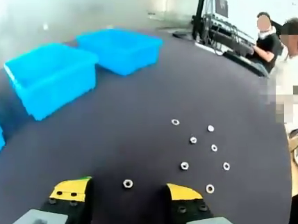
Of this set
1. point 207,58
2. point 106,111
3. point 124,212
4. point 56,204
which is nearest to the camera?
point 56,204

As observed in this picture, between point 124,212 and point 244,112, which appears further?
point 244,112

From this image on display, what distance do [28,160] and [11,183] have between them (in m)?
0.035

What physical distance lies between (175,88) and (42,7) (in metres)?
0.460

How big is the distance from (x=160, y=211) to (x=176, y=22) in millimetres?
1241

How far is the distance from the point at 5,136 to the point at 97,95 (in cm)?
14.8

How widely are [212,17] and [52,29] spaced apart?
0.634 meters

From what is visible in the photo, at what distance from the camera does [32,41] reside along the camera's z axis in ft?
1.043

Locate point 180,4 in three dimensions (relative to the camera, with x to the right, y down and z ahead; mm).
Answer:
(284, -849, 930)

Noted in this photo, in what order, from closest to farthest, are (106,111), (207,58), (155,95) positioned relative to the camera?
(106,111), (155,95), (207,58)

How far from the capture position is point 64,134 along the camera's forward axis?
0.480 ft

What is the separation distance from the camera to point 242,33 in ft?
1.658

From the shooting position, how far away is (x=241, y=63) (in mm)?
493

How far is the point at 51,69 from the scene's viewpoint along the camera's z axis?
24.7 cm

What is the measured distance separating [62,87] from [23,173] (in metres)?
0.115

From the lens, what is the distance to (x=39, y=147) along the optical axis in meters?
0.126

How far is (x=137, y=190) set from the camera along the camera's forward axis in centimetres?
11.8

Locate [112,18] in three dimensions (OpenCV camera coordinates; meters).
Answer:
(-0.148, -0.416, 0.544)

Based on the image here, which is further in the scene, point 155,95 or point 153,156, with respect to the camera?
point 155,95

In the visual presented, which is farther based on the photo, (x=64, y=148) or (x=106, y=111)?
(x=106, y=111)

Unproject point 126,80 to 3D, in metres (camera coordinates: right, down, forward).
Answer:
(-0.038, -0.055, 0.249)

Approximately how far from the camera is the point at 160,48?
16.31 inches

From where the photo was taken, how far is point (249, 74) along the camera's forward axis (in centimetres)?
44.0
